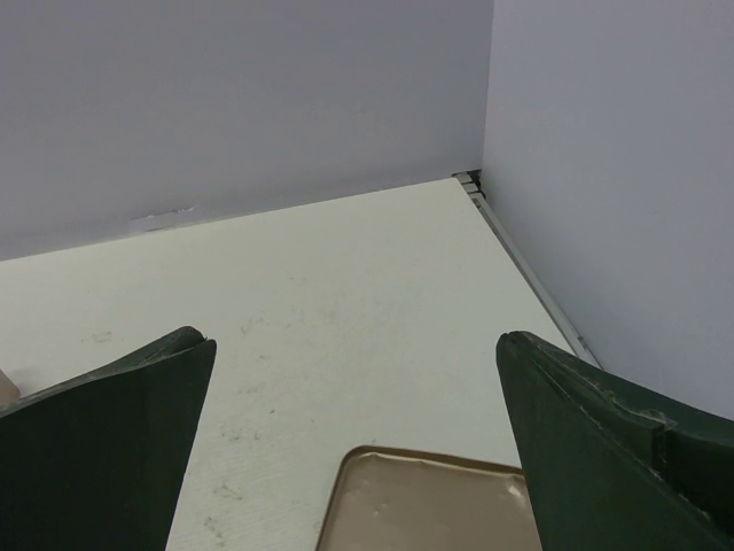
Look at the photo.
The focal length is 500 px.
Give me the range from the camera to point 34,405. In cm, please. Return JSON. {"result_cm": 7.8}
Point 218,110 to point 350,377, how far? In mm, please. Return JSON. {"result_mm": 414}
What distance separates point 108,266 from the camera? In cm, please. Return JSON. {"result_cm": 68.4}
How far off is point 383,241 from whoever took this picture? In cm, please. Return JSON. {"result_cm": 67.3}
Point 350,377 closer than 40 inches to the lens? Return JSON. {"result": true}
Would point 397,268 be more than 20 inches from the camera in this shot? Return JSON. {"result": true}
